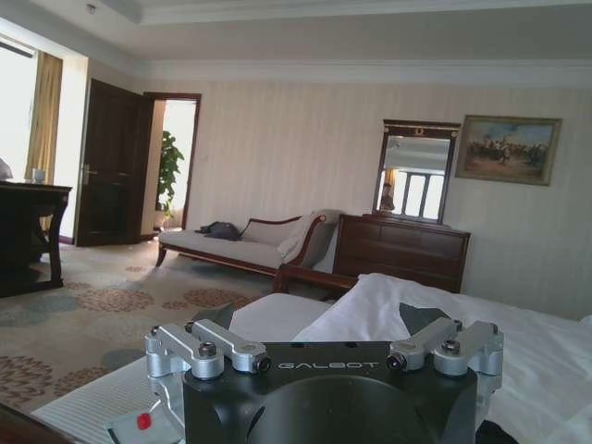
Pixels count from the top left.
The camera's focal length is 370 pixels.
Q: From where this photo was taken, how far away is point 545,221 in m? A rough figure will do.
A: 3.2 metres.
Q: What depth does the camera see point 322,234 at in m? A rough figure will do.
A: 3.4 metres.
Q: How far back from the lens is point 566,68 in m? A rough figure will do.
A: 3.2 metres.
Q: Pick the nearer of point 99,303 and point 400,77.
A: Point 99,303.
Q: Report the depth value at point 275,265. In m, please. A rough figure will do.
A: 3.4 metres.
